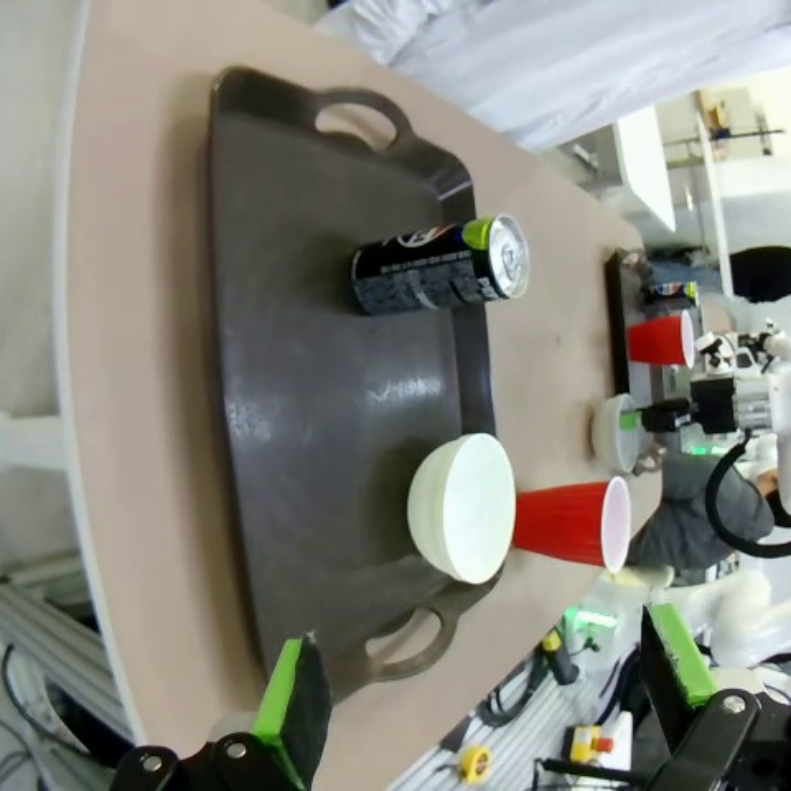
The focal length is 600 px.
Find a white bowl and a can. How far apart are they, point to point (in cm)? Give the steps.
White bowl: pixel (465, 506), depth ≈ 42.6 cm
Can: pixel (442, 269), depth ≈ 36.2 cm
Difference across the image ≈ 15.7 cm
Depth difference = 42.6 - 36.2 = 6.4 cm
Total distance = √(difference across the image² + depth difference²) = √(15.7² + 6.4²) = 17.0 cm
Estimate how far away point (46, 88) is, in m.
0.906
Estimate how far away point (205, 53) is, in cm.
30.5
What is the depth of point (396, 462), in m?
0.450
